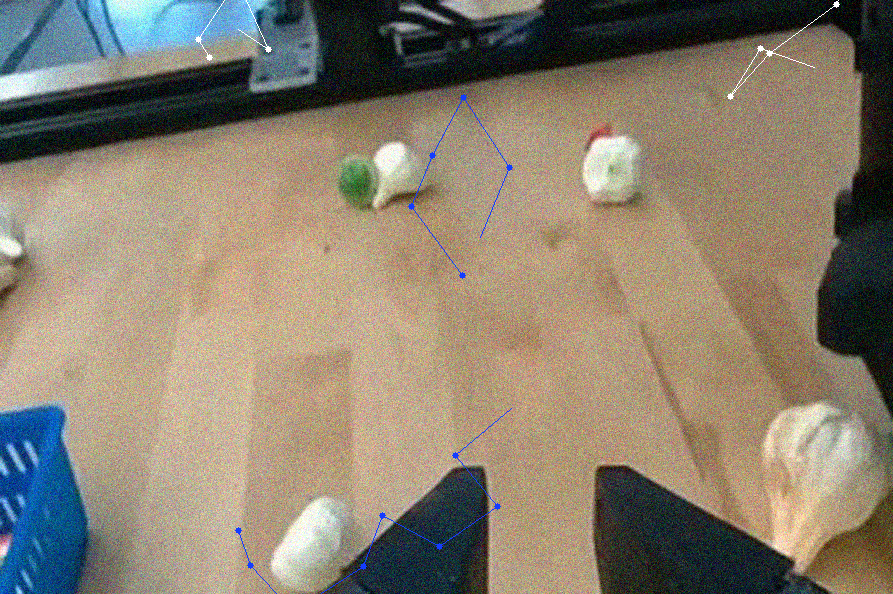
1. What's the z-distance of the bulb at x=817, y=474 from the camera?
about 28.6 cm
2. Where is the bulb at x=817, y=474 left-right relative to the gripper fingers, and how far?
right: 11.0 cm
